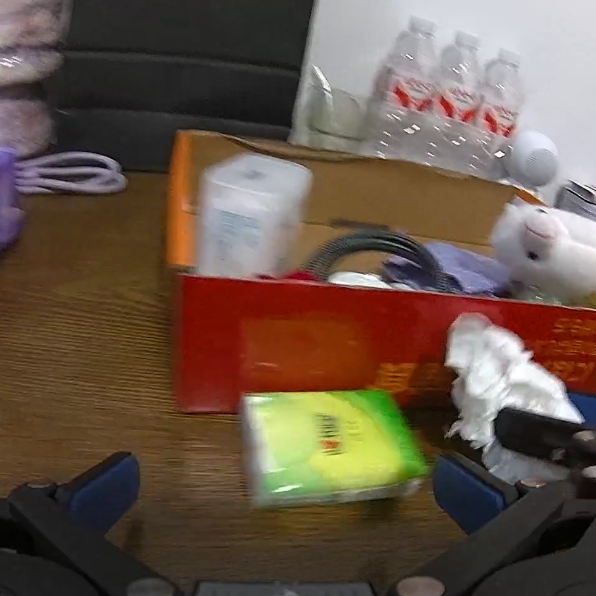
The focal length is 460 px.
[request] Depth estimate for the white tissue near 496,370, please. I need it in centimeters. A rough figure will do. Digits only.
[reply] 18
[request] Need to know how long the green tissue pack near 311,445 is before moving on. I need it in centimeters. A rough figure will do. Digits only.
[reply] 7
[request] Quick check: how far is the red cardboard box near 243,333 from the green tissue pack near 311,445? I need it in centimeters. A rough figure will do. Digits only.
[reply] 5
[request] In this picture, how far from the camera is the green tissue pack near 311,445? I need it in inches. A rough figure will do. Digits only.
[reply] 7
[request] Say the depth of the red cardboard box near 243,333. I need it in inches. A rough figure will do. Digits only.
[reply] 7
